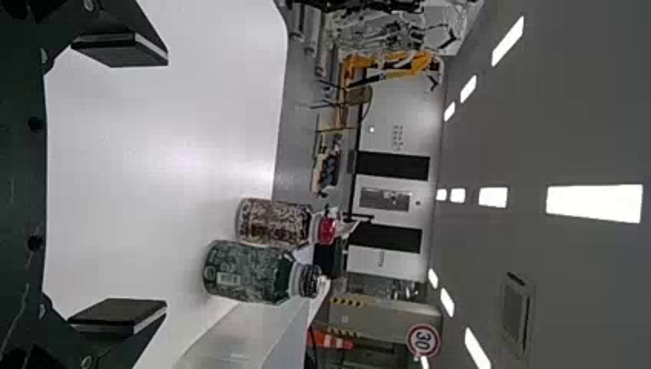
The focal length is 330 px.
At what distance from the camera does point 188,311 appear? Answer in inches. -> 14.0 inches
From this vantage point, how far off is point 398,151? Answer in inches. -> 343.1 inches
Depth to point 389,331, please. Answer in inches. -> 283.6 inches
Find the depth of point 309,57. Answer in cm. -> 401.6 centimetres
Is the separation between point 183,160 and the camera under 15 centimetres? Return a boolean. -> false
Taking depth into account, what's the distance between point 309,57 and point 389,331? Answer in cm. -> 592.8 centimetres
